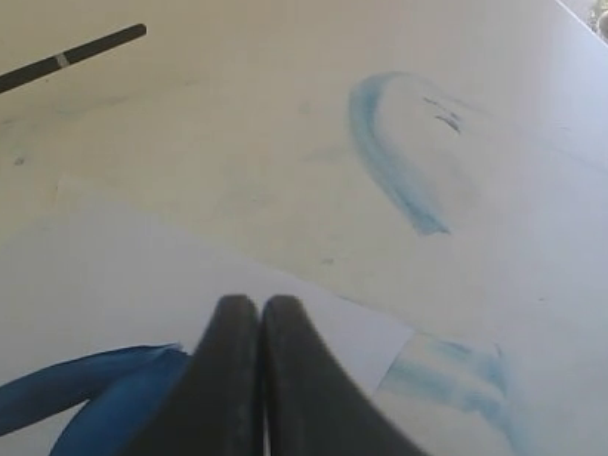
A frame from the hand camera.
The distance from the camera to the surface at [169, 313] is three hundred forty millimetres.
The surface at [9, 341] is at a depth of three hundred thirty-four millimetres.
The range from the camera to the surface at [589, 413] is two hundred ninety-two millimetres.
The surface at [392, 110] sits four hundred fifty-four millimetres from the camera.
Depth comparison of the surface at [141, 215] and the surface at [555, 415]: the farther is the surface at [141, 215].
The distance from the camera to the surface at [453, 117] is four hundred forty-three millimetres.
